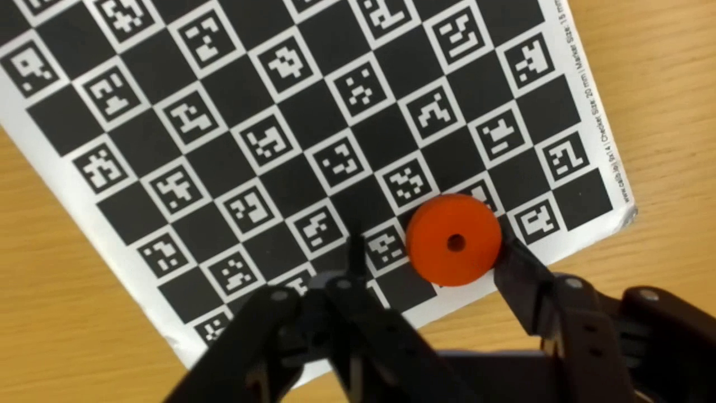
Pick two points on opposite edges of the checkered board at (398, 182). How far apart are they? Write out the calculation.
True size ~ 22.5 cm
Edge pixels: (47, 182), (627, 182)
Size in pixels = 627 - 47 = 580 px
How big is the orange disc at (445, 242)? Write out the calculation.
True size ~ 3.6 cm
Edge pixels: (410, 258), (497, 221)
Size in pixels = sqrt((497 - 410)**2 + (258 - 221)**2) = 95 px
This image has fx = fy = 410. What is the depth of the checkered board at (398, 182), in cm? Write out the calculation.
Distance = focal length * true size / size in pixels = 410 * 22.5 / 580 = 15.9 cm
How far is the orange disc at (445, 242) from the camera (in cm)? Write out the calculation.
Distance = focal length * true size / size in pixels = 410 * 3.6 / 95 = 15.5 cm
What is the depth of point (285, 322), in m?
0.105
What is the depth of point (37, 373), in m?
0.208
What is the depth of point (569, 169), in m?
0.162
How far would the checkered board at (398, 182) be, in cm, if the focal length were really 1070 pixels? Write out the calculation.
Distance = focal length * true size / size in pixels = 1070 * 22.5 / 580 = 41.5 cm
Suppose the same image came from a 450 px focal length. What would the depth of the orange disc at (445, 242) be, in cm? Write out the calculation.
Distance = focal length * true size / size in pixels = 450 * 3.6 / 95 = 17.1 cm
